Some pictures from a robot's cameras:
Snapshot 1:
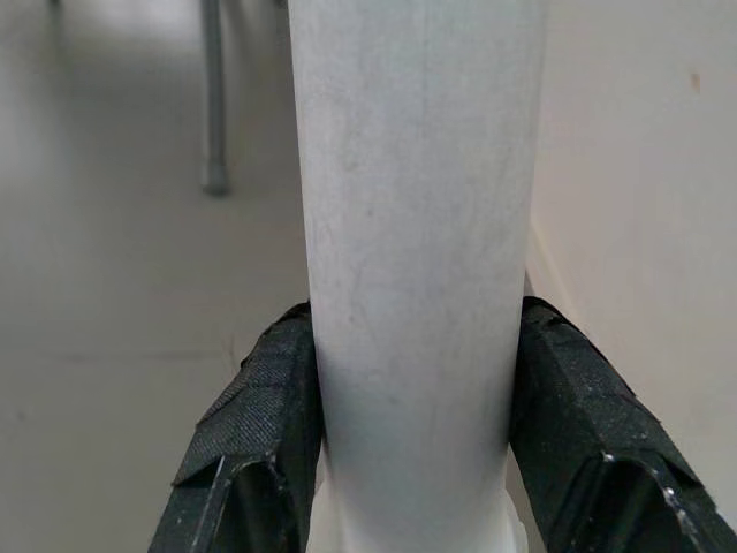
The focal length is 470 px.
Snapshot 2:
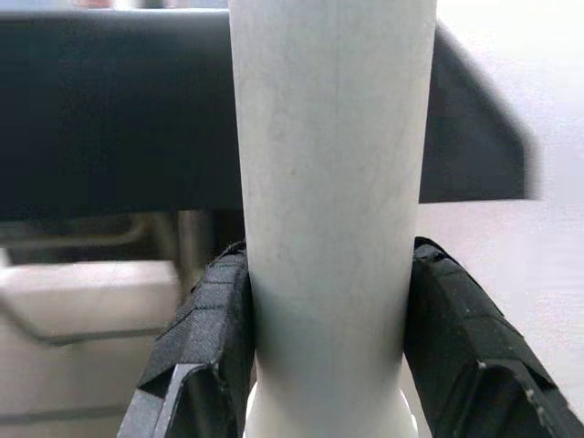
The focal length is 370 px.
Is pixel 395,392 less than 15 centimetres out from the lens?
yes
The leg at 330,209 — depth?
6.4 centimetres
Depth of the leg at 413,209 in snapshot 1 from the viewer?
6.0 centimetres
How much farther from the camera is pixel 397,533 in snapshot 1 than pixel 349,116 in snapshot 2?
2.3 centimetres
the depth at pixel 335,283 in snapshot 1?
6.8 centimetres
